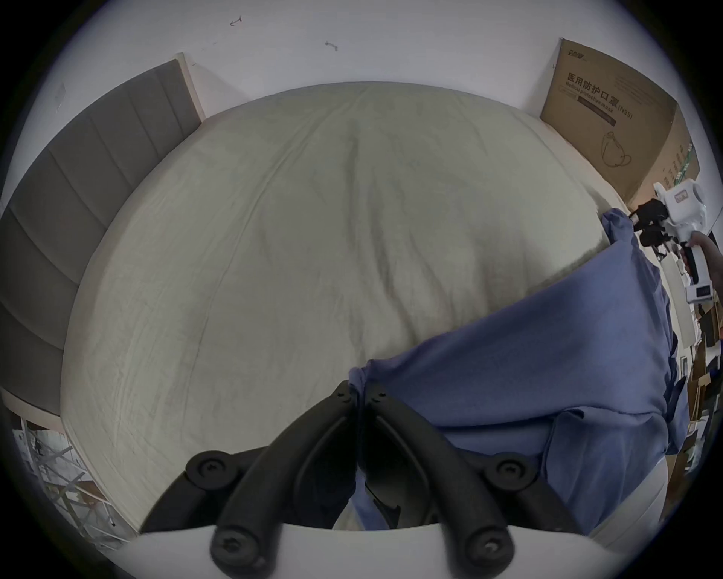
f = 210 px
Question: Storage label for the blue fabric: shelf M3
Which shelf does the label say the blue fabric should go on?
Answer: Shelf M3

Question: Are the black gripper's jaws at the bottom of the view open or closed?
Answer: The jaws are closed, with their tips together on the fabric.

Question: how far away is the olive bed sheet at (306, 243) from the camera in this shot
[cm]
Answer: 16.8 cm

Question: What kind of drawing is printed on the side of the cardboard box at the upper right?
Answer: It has a line drawing of a face mask printed on it.

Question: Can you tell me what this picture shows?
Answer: A black gripper holds a piece of blue fabric over a bed with a greenish-grey sheet, while another handheld device is near the fabric's far end on the right.

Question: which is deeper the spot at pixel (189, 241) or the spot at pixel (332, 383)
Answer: the spot at pixel (189, 241)

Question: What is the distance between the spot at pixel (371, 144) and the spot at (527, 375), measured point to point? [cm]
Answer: 30.8 cm

